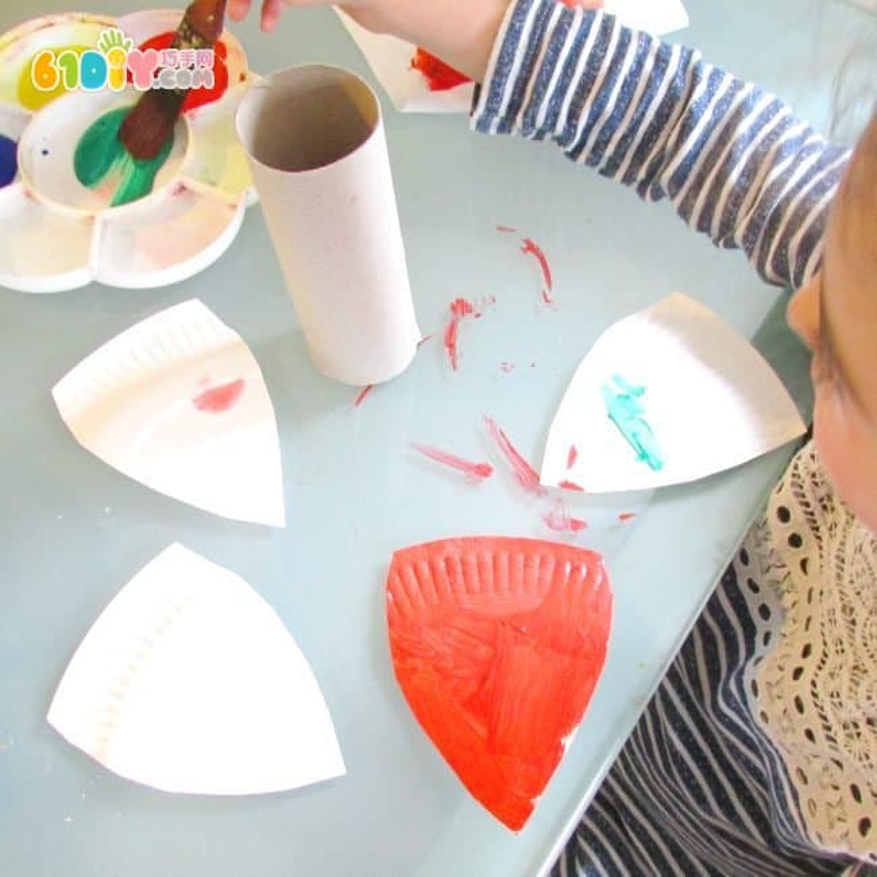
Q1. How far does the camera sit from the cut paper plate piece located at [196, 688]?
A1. around 46.6 cm

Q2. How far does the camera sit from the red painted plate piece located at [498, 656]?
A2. around 46.5 cm

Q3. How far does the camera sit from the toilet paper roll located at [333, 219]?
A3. around 45.5 cm

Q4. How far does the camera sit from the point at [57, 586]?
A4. around 49.3 cm

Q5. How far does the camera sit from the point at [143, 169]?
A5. around 57.3 cm

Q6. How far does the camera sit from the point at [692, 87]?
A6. around 53.7 cm

